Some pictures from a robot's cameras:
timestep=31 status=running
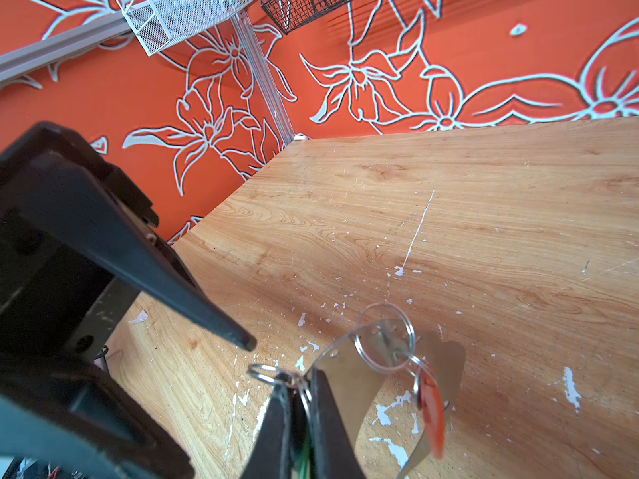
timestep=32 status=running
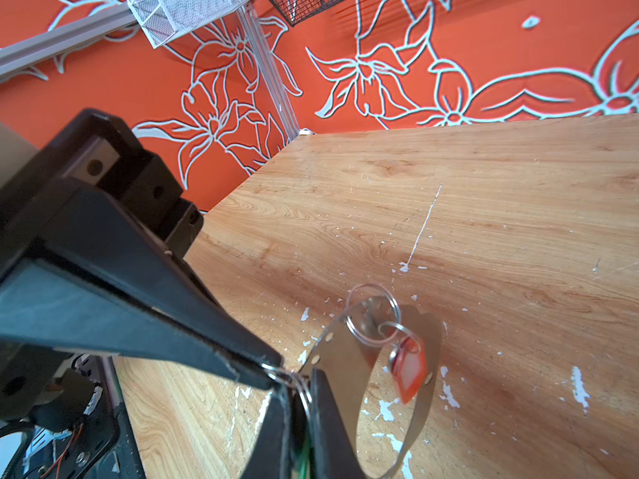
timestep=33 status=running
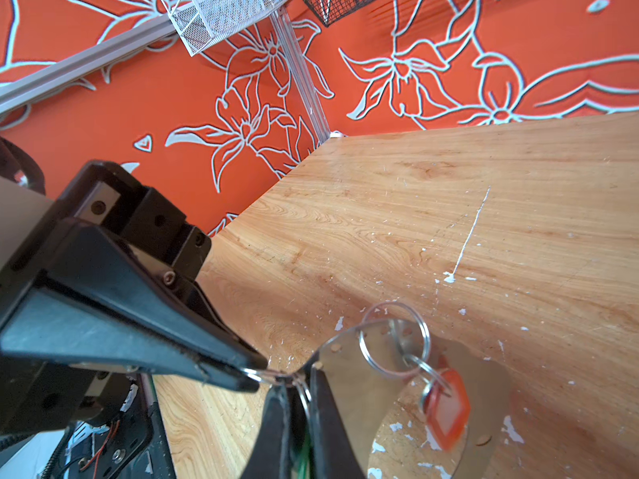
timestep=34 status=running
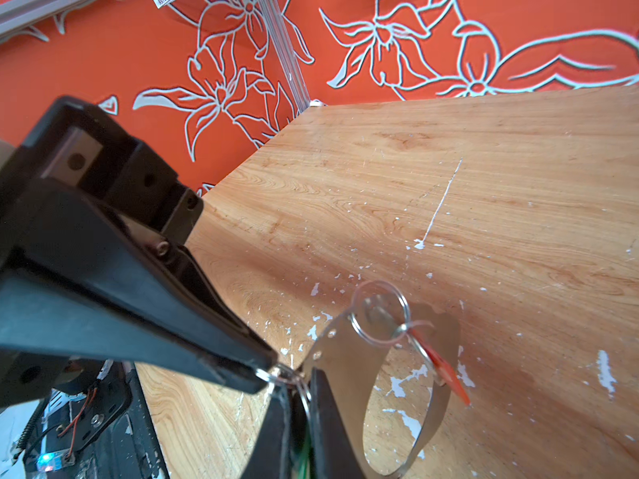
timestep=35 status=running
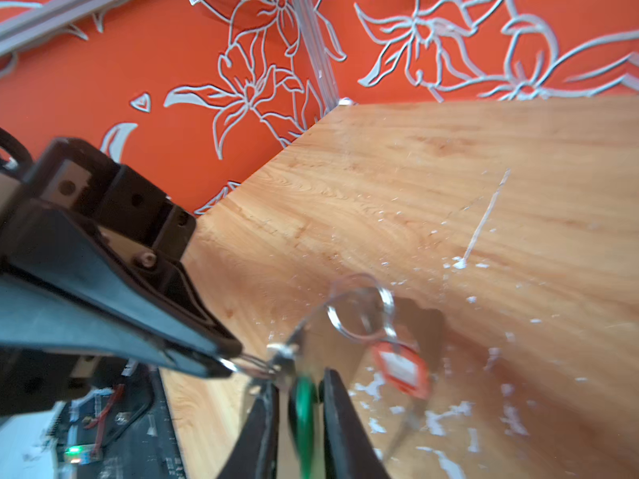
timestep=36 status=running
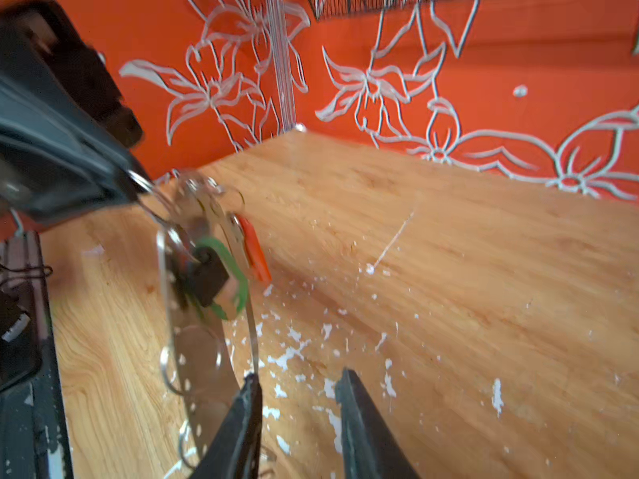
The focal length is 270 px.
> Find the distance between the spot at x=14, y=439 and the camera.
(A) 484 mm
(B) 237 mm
(B) 237 mm
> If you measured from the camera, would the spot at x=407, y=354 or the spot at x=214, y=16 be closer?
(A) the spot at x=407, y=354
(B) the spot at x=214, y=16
(A) the spot at x=407, y=354
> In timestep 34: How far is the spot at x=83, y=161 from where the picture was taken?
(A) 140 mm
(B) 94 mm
(B) 94 mm
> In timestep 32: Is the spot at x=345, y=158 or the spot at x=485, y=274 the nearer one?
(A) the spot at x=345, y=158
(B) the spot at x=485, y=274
(B) the spot at x=485, y=274
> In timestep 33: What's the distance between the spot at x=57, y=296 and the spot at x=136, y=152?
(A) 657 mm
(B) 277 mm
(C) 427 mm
(A) 657 mm
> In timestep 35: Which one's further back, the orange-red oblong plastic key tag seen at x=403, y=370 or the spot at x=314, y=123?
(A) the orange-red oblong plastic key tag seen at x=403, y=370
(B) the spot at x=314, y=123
(B) the spot at x=314, y=123
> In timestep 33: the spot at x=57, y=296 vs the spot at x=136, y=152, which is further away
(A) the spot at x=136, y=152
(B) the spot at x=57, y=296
(A) the spot at x=136, y=152
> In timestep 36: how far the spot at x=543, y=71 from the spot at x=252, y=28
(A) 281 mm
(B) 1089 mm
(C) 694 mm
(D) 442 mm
(C) 694 mm
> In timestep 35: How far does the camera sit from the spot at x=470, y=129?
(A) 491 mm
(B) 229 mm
(A) 491 mm
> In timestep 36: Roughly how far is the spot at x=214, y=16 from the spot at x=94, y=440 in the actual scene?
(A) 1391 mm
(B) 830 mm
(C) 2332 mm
(B) 830 mm
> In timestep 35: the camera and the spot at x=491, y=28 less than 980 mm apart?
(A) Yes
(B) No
(A) Yes
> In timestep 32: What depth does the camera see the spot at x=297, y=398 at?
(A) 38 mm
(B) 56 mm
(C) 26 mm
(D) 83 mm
(D) 83 mm
